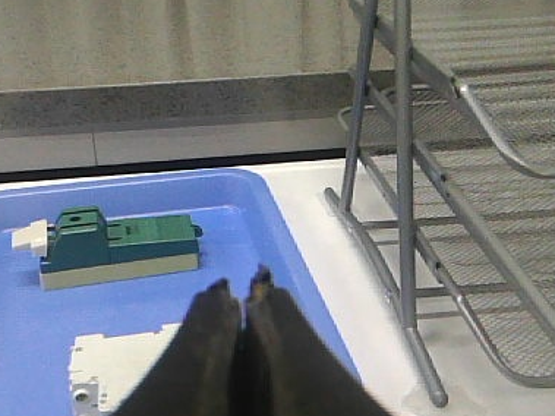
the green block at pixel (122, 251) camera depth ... 21.2 inches
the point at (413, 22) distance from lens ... 22.9 inches
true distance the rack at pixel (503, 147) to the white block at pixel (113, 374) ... 9.4 inches
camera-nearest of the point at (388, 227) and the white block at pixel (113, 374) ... the white block at pixel (113, 374)
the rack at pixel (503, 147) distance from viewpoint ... 14.0 inches
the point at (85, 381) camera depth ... 15.6 inches
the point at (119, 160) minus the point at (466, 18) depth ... 5.0 inches
